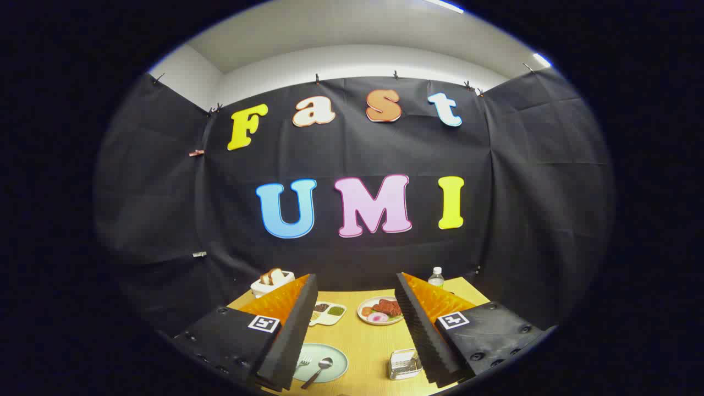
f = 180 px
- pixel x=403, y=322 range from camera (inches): 19.2
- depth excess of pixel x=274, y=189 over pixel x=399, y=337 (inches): 16.5
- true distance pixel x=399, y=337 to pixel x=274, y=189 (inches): 35.0
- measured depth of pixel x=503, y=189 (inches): 30.9
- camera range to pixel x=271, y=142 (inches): 32.1
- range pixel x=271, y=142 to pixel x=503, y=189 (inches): 52.2
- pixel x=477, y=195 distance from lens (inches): 33.4
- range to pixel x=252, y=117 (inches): 31.9
